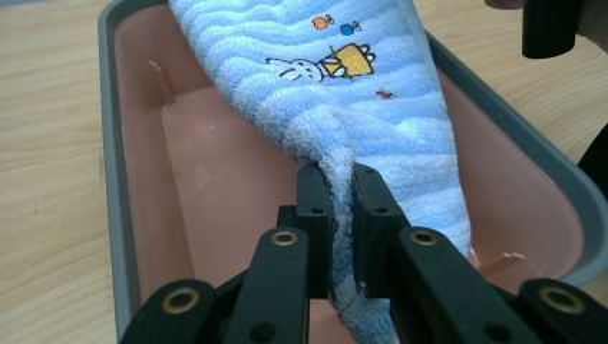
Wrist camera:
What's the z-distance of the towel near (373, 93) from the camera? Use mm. 145 mm
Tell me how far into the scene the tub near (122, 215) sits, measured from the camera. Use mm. 119 mm
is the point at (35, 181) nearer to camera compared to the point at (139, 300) nope
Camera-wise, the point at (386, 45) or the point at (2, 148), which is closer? the point at (386, 45)
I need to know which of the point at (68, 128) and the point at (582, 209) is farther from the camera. the point at (68, 128)
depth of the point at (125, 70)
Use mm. 198 mm
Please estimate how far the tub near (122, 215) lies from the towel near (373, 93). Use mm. 118 mm
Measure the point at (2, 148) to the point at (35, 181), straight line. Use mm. 51 mm
